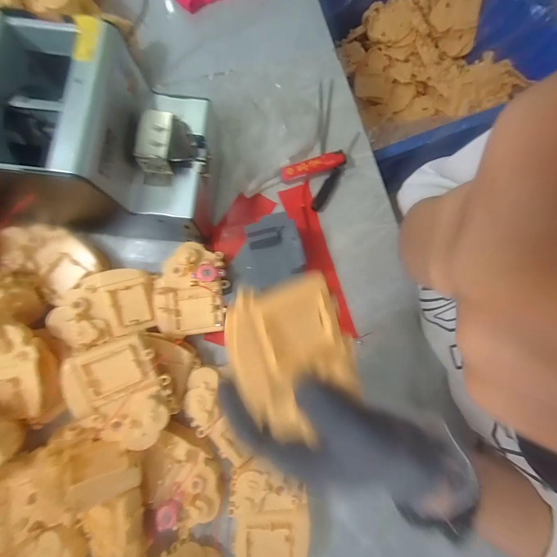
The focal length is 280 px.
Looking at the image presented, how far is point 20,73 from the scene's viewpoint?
0.232 m

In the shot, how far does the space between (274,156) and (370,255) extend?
0.167m

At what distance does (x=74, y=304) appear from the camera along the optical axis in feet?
0.917

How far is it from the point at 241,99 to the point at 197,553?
50.4cm

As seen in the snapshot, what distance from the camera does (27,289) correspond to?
0.274 m

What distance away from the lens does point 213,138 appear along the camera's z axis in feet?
1.109

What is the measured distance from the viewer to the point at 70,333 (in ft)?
0.901

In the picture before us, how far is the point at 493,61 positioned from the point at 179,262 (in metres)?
0.725

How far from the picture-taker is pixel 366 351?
31.6 cm

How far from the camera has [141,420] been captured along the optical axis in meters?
0.241

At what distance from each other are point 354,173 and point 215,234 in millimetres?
190

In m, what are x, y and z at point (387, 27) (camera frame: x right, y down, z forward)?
(0.233, -0.536, 0.600)

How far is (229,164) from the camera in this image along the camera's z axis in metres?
0.349

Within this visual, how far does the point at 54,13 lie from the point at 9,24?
0.142 meters

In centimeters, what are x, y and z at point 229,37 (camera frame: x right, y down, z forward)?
(-6.6, -32.8, 38.1)

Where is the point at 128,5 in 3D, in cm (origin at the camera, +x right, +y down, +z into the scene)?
(-20.5, -37.3, 38.3)

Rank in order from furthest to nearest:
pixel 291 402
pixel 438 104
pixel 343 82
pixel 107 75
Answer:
pixel 438 104 → pixel 343 82 → pixel 107 75 → pixel 291 402

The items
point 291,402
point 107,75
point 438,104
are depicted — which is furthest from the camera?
point 438,104

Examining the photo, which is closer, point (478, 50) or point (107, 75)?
point (107, 75)

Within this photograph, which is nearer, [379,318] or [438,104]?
[379,318]

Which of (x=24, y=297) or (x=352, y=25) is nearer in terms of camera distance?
(x=24, y=297)

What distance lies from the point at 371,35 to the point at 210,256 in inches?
25.38

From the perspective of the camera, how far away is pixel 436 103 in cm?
56.3
